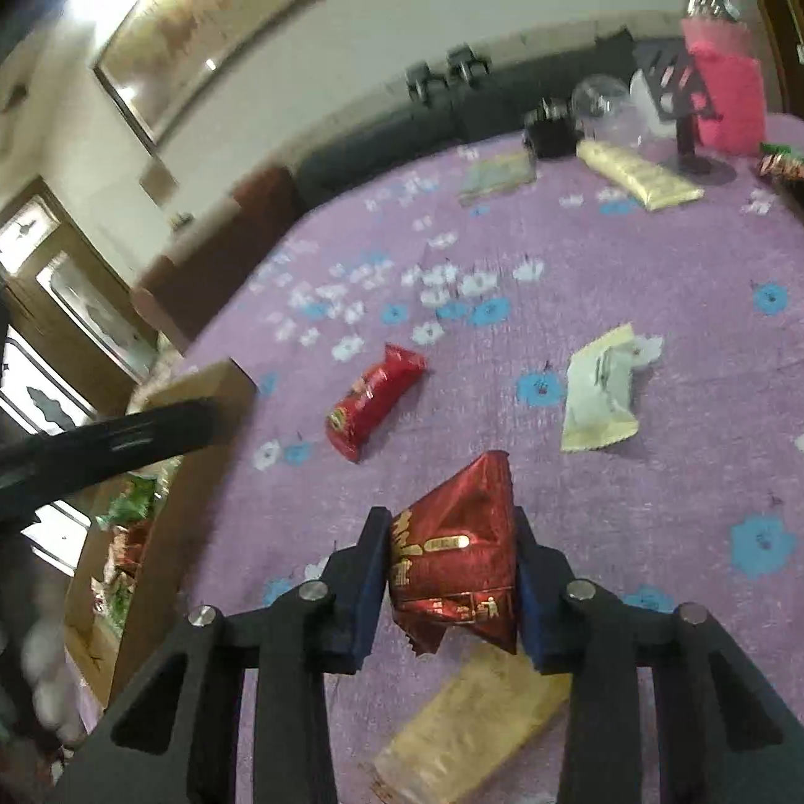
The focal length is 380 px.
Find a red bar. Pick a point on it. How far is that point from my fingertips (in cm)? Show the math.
Where the fingertips would meet: pixel (451, 523), depth ≈ 12.9 cm
Red bar: pixel (373, 402), depth ≈ 19.2 cm
Ahead = object depth - fingertip depth = 19.2 - 12.9 = 6.3 cm
Right of the fingertips ≈ -3.9 cm
Down from the fingertips ≈ -4.4 cm
Total distance = √(ahead² + right² + down²) = √(6.3² + (-3.9)² + (-4.4)²) = 8.6 cm
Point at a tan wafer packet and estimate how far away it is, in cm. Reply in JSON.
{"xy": [475, 724], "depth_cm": 9.0}
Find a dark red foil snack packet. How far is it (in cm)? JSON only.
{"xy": [460, 557], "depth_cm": 9.1}
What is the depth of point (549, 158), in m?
0.338
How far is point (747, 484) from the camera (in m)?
0.103
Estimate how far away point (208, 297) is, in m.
1.182
